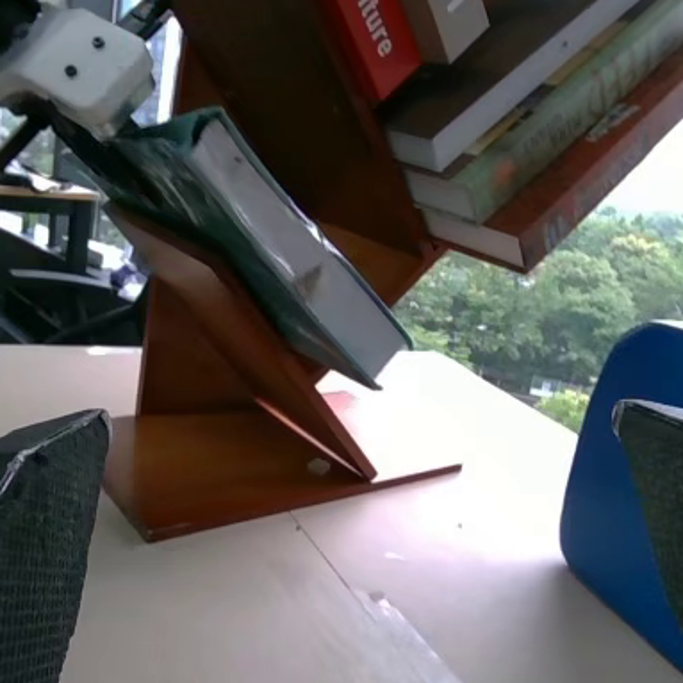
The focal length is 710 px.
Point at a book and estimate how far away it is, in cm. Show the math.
Location: (254, 227)
Endpoints: (130, 127), (409, 349)
Span in pixels = √((409 − 130)² + (349 − 127)²) = 357 px
Actual span ≈ 18.2 cm
Distance from the camera = focal length × actual span ÷ span in pixels = 710 × 18.2 ÷ 357 = 36.2 cm
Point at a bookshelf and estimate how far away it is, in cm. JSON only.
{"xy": [254, 448], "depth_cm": 52.7}
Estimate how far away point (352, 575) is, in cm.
40.6
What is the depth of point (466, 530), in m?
0.47
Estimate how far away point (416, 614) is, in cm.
38.0
